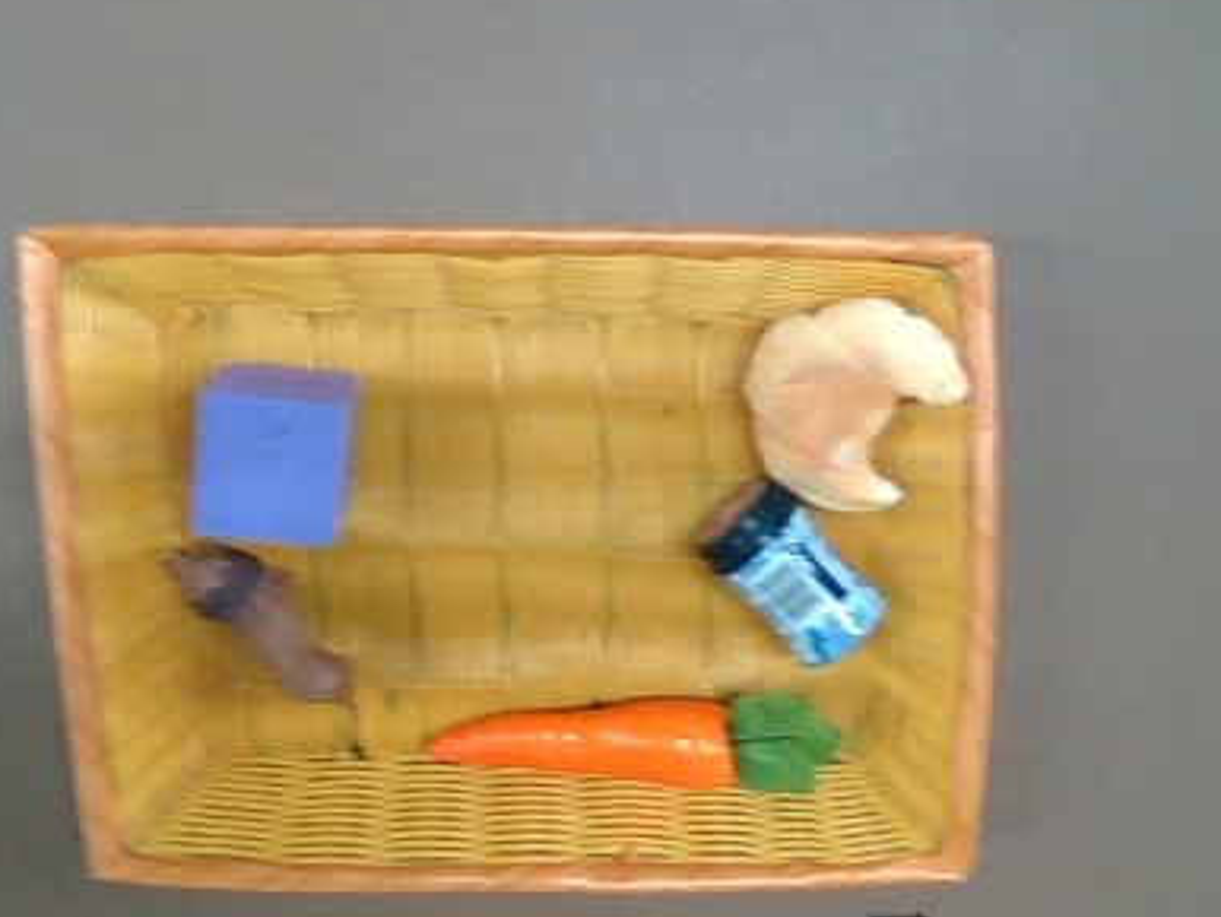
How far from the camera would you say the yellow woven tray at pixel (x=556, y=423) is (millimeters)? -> Approximately 566 mm.
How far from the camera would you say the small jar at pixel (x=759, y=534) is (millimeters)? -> Approximately 541 mm.
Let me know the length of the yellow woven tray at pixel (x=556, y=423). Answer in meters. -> Around 0.397 m long.
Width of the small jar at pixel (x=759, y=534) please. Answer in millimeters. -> About 44 mm, judging by the image.
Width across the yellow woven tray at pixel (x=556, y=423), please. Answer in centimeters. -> 28.3 cm or so.
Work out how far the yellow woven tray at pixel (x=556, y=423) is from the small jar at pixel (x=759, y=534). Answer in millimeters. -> roughly 106 mm
